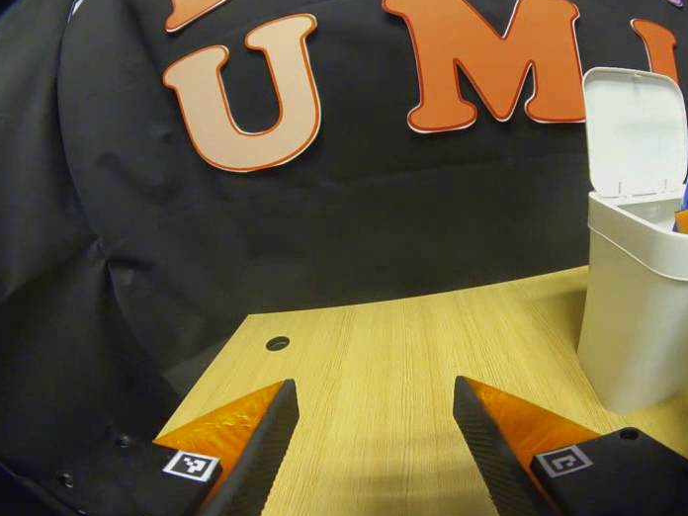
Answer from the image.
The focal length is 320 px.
In camera coordinates, the spot at pixel column 430, row 121 has a depth of 46.1 centimetres.
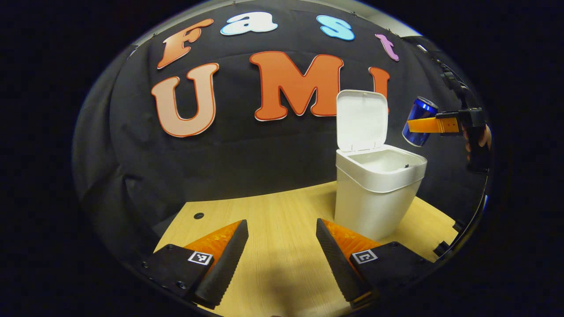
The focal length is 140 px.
In camera coordinates, the spot at pixel column 175, row 124 has a depth of 41.0 centimetres.
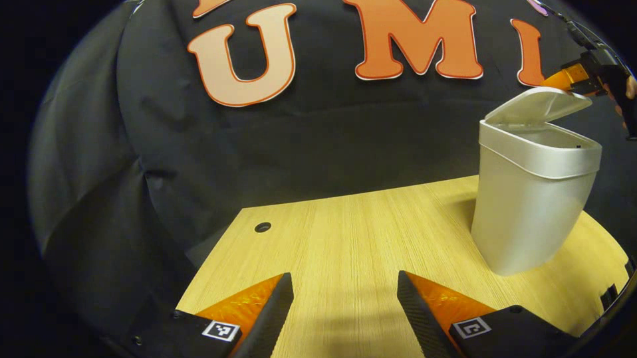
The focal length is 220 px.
In camera coordinates, the spot at pixel column 322, row 165 has a depth of 56.3 centimetres.
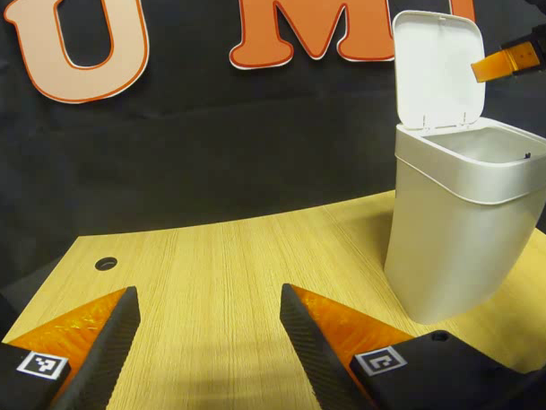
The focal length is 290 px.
In camera coordinates, the spot at pixel column 15, row 261 has a depth of 53.3 centimetres.
